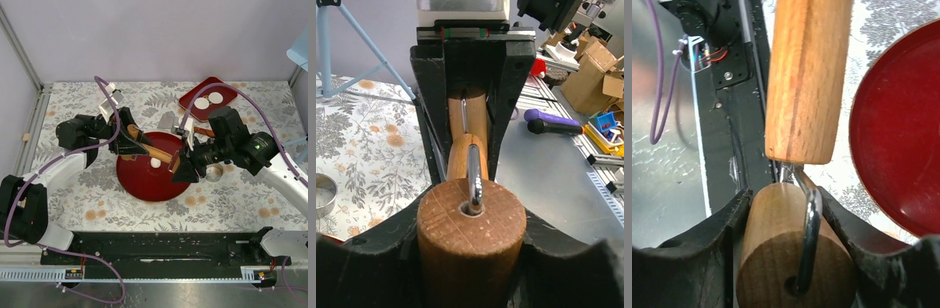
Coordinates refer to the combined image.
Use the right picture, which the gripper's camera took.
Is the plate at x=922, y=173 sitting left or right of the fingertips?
Looks like right.
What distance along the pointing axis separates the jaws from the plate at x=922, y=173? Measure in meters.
0.135 meters.
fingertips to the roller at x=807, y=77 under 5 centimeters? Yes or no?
no
